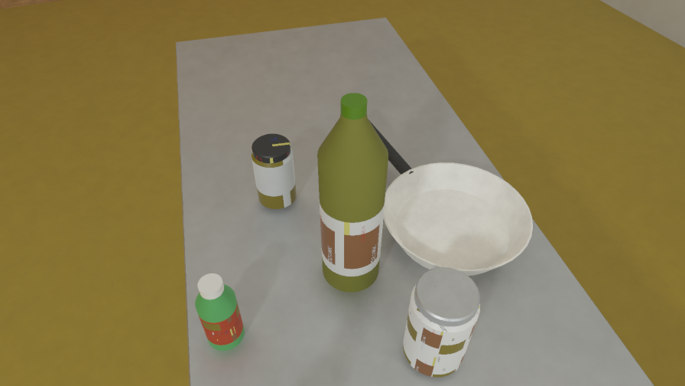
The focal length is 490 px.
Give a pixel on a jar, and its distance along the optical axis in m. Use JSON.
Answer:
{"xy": [274, 171], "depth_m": 0.794}

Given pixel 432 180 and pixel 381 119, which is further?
pixel 381 119

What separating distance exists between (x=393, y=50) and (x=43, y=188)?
5.041 feet

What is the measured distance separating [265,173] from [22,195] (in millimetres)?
1610

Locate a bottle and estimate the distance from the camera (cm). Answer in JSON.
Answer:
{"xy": [352, 197], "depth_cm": 60.1}

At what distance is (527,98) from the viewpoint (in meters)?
2.429

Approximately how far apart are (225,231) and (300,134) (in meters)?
0.286

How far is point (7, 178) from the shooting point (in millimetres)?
2012

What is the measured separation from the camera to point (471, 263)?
2.542 feet

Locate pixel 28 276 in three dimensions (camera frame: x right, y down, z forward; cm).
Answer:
(-106.0, 28.0, 166.4)

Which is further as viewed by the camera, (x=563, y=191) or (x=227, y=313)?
(x=563, y=191)

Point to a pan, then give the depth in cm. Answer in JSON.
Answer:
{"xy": [455, 215], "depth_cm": 84.8}

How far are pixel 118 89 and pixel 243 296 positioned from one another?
211.0 cm

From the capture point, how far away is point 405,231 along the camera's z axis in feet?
2.694

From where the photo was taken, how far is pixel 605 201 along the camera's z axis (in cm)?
192.1

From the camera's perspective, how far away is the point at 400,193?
85.8 centimetres

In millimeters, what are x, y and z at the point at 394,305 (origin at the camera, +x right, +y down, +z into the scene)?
(76, 165, 724)

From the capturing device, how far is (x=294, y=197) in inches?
34.17

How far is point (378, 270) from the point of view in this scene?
29.58 inches

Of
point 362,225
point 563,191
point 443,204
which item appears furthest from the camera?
point 563,191
